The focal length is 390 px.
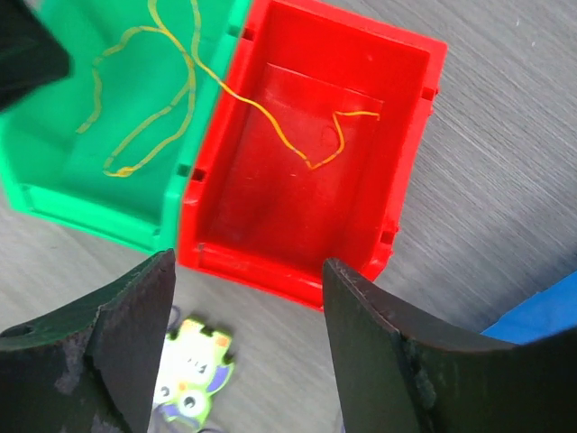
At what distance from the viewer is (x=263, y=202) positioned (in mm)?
299

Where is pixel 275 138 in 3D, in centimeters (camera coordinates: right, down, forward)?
(-1.1, -6.1, 30.3)

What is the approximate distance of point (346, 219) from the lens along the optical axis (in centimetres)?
30.4

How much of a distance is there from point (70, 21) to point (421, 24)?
26.3cm

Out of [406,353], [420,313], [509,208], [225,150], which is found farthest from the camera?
[509,208]

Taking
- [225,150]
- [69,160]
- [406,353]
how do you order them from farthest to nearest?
[69,160], [225,150], [406,353]

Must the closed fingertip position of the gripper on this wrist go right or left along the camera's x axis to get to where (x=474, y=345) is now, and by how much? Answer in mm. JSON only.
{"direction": "right", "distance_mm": 46}

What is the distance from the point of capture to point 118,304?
0.089 m

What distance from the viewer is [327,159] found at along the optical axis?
306 mm

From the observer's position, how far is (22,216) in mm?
280

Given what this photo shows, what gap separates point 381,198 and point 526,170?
15.7cm

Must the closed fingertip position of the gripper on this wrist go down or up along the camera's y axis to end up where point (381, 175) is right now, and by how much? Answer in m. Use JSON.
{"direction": "up", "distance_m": 0.044}

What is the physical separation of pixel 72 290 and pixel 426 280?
0.269m

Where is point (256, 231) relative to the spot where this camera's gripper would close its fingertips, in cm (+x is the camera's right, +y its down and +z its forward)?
(-0.9, -0.6, 14.8)

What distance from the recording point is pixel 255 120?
0.303 metres

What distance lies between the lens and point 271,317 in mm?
293

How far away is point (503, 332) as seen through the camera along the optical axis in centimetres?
28.5

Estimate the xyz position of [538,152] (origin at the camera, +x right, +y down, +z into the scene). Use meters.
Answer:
(0.197, -0.050, 0.325)

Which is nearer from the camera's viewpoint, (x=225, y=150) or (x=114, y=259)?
(x=225, y=150)

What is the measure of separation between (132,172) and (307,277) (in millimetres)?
155

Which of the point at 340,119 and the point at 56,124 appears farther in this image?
the point at 340,119

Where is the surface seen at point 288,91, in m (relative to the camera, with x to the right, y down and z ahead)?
(-0.001, -0.098, 0.307)

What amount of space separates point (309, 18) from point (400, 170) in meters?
0.107

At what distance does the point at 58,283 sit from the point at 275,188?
0.590 feet

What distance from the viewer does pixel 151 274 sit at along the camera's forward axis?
11.2cm

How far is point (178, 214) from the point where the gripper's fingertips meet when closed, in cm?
9.2
